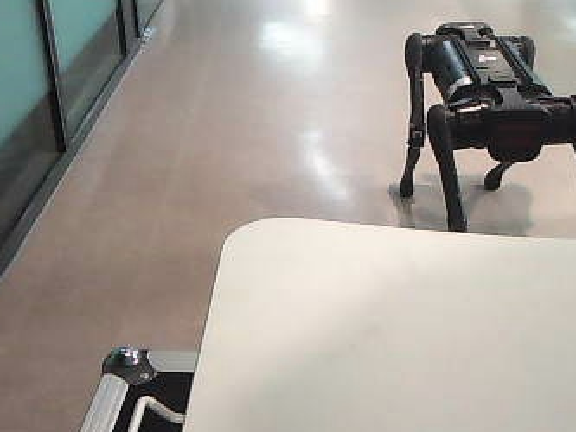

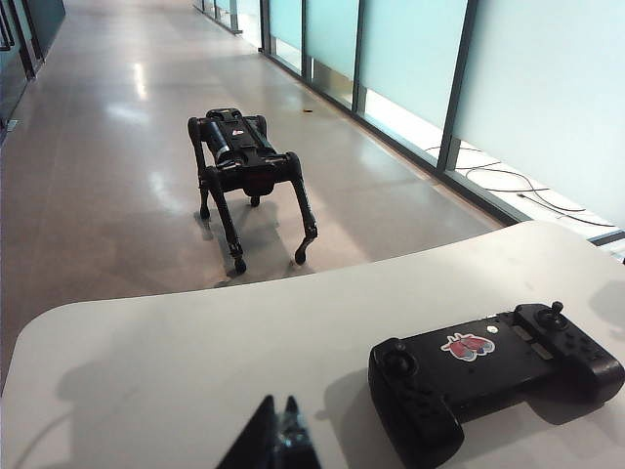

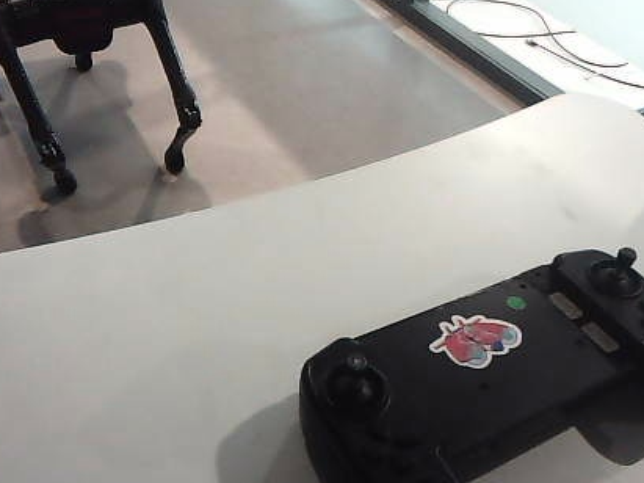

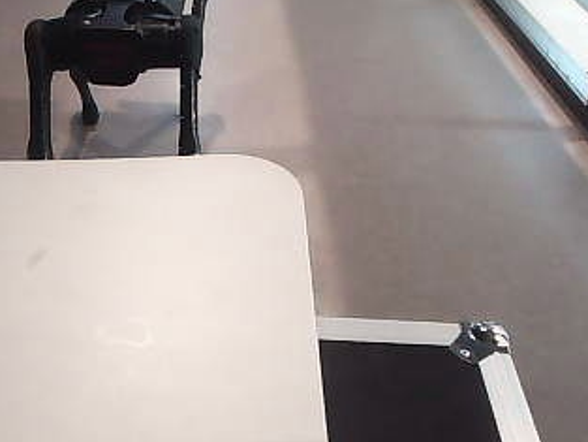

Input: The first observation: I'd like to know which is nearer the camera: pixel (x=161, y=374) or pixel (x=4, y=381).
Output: pixel (x=161, y=374)
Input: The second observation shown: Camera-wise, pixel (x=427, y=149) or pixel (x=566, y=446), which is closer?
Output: pixel (x=566, y=446)
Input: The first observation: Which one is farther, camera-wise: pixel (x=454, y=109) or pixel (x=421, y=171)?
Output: pixel (x=421, y=171)
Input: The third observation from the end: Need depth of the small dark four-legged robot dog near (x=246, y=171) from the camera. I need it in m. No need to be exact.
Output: 1.5
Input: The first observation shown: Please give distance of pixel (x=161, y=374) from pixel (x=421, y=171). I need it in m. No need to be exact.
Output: 1.7
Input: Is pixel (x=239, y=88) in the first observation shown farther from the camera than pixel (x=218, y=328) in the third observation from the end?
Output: yes
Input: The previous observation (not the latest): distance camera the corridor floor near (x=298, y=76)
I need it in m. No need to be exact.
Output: 2.1
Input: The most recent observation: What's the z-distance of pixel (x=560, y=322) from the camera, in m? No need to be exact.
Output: 1.6
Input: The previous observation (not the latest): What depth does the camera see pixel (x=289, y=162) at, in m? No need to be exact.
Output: 1.7
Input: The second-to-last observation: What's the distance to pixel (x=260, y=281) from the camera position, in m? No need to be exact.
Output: 0.4
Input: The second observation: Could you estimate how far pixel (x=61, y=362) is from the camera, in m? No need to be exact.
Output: 0.4
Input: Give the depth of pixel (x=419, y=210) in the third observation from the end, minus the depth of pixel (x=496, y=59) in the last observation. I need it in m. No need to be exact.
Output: -0.5
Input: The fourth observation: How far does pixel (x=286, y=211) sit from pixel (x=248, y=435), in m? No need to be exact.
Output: 0.2
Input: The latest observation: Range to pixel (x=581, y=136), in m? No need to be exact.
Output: 2.3
